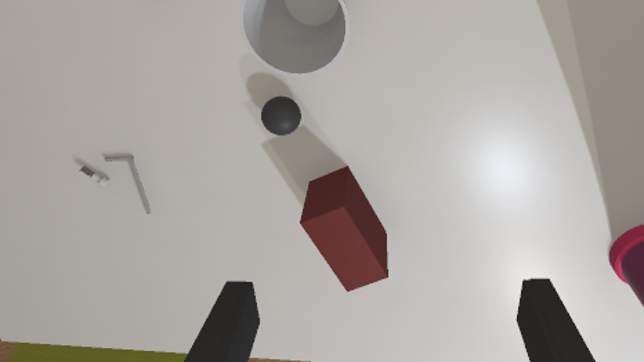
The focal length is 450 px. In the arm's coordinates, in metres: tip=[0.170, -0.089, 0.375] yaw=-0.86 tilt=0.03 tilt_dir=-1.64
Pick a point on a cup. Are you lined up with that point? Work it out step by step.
Cup: pixel (295, 21)
Going straight down, the gripper lands at: (377, 5)
Offset right in the image ≈ -0.078 m
Offset up in the image ≈ -0.012 m
Image right, in the arm's axes = (cos(yaw), sin(yaw)) = (cos(-0.86), sin(-0.86)) = (0.652, -0.758)
Image up, in the arm's axes = (-sin(yaw), cos(yaw)) = (0.758, 0.652)
Move = offset right · image right + offset up · image up = -0.078 · (0.652, -0.758) + (-0.012) · (0.758, 0.652) = (-0.060, 0.051) m
Target = tip + move = (0.170, -0.089) + (-0.060, 0.051) = (0.110, -0.038) m
Distance to move = √((-0.060)² + 0.051²) = 0.079 m
Lined up (within 0.02 m)? 0.079 ≥ 0.02, so no
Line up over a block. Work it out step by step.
Block: pixel (346, 230)
Going straight down, the gripper lands at: (377, 5)
Offset right in the image ≈ -0.037 m
Offset up in the image ≈ -0.207 m
Image right, in the arm's axes = (cos(yaw), sin(yaw)) = (cos(-0.86), sin(-0.86)) = (0.652, -0.758)
Image up, in the arm's axes = (-sin(yaw), cos(yaw)) = (0.758, 0.652)
Move = offset right · image right + offset up · image up = -0.037 · (0.652, -0.758) + (-0.207) · (0.758, 0.652) = (-0.181, -0.107) m
Target = tip + move = (0.170, -0.089) + (-0.181, -0.107) = (-0.011, -0.196) m
Distance to move = √((-0.181)² + (-0.107)²) = 0.210 m
Lined up to begin with (within 0.02 m)? 0.210 ≥ 0.02, so no
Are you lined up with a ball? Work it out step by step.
Ball: pixel (281, 115)
Going straight down, the gripper lands at: (377, 5)
Offset right in the image ≈ -0.096 m
Offset up in the image ≈ -0.096 m
Image right, in the arm's axes = (cos(yaw), sin(yaw)) = (cos(-0.86), sin(-0.86)) = (0.652, -0.758)
Image up, in the arm's axes = (-sin(yaw), cos(yaw)) = (0.758, 0.652)
Move = offset right · image right + offset up · image up = -0.096 · (0.652, -0.758) + (-0.096) · (0.758, 0.652) = (-0.135, 0.010) m
Target = tip + move = (0.170, -0.089) + (-0.135, 0.010) = (0.035, -0.079) m
Distance to move = √((-0.135)² + 0.010²) = 0.135 m
Lined up (within 0.02 m)? 0.135 ≥ 0.02, so no
